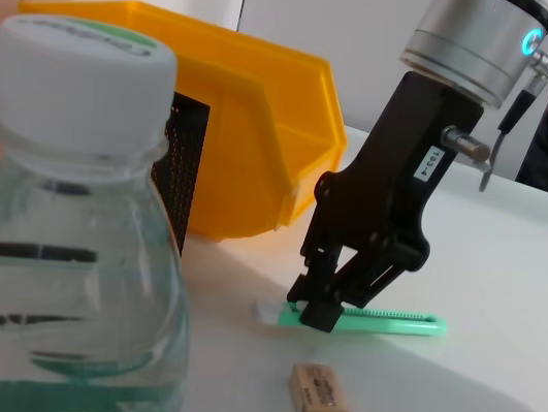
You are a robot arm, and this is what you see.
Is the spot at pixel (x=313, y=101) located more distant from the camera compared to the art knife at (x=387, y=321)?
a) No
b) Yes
b
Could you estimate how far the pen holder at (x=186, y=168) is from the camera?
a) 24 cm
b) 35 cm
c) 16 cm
b
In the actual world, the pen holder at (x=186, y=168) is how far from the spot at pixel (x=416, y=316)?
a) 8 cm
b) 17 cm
b
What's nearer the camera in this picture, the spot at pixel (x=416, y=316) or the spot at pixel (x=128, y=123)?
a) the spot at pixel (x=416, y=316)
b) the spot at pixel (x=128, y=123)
b
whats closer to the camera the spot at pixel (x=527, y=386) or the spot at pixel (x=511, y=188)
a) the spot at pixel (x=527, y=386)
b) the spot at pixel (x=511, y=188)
a
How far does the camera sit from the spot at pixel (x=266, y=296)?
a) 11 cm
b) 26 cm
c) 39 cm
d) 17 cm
c
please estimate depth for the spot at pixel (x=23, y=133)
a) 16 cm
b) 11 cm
b
